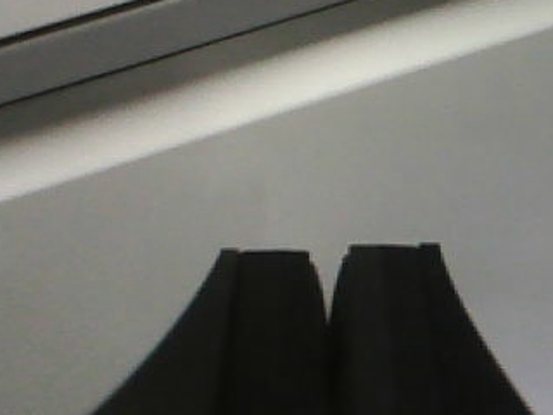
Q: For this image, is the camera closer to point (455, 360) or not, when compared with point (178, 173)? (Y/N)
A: Y
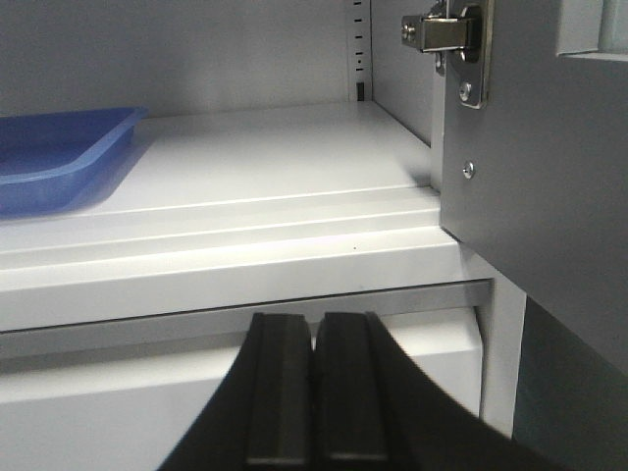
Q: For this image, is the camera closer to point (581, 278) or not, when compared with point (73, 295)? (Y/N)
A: Y
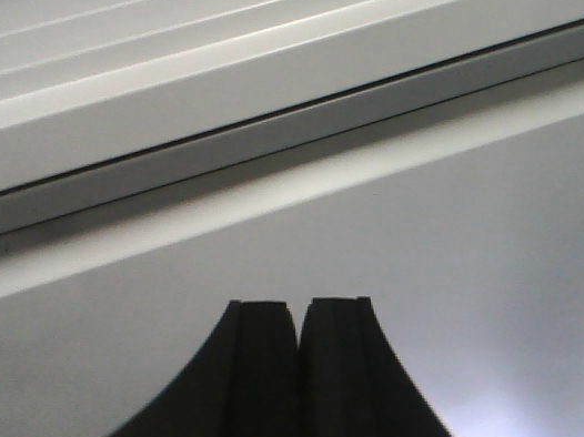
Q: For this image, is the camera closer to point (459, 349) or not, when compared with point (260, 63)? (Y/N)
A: N
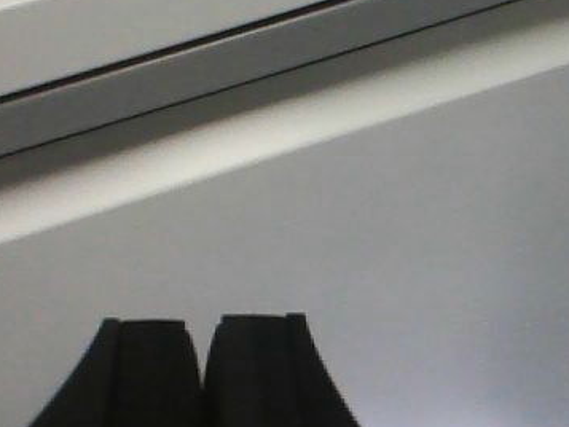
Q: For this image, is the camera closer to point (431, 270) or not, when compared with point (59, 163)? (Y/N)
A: N
